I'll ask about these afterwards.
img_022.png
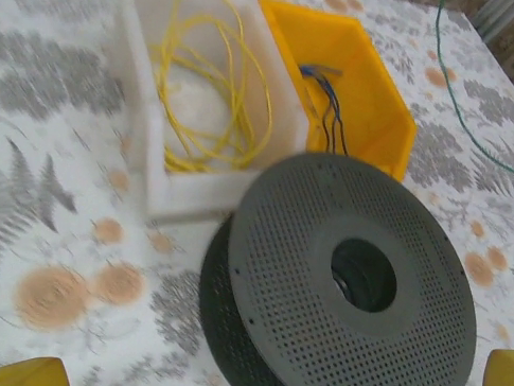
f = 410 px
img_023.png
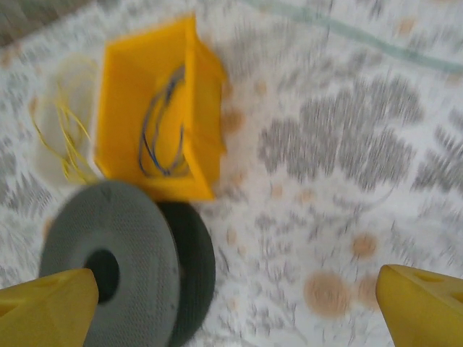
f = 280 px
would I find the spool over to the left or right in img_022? right
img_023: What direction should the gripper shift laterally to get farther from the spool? right
